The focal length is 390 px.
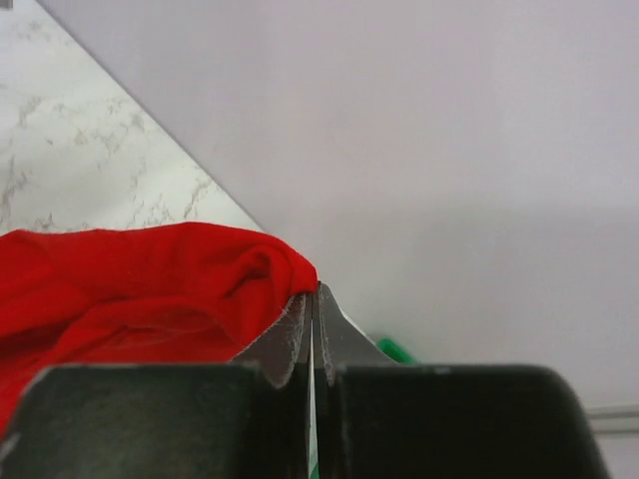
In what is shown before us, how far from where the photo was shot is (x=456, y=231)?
20.76 inches

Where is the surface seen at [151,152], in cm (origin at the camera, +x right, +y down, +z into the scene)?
(-29.3, -15.5, 68.4)

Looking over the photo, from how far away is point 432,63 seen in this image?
0.42 meters

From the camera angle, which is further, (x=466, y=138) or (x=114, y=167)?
(x=114, y=167)

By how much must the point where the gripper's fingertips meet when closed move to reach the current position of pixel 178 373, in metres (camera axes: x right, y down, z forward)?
(-0.010, -0.009, -0.115)

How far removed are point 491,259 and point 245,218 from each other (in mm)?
427

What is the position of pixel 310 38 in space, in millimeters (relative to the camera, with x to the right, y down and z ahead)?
(-9, -248, 477)

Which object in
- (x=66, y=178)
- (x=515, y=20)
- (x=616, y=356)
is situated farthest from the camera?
(x=66, y=178)

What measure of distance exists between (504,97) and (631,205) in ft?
0.57

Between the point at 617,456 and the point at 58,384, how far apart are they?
0.72 meters

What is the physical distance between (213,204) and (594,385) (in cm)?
66.5

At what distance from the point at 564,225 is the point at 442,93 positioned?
8.18 inches

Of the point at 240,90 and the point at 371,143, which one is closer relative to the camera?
the point at 371,143

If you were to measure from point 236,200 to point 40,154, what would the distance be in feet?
1.02

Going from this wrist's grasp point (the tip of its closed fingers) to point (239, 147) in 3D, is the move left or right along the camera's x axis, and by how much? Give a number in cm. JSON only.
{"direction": "left", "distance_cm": 12.8}

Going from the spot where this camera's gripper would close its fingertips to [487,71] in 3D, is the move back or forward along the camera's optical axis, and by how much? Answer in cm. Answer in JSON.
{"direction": "forward", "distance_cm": 25.0}

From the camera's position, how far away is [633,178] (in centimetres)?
38.6

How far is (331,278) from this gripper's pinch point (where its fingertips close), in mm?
574

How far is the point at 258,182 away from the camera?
67.3 centimetres

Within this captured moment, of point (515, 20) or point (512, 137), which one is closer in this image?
point (515, 20)

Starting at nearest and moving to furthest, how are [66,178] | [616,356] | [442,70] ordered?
[442,70], [616,356], [66,178]

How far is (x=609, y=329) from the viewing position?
0.49 m

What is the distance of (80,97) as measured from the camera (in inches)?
25.89

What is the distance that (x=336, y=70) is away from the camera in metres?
0.48

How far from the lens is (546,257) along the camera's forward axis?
483 millimetres

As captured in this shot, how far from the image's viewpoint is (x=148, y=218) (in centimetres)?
63.1

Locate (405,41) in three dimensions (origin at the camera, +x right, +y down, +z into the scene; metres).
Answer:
(0.096, -0.217, 0.423)
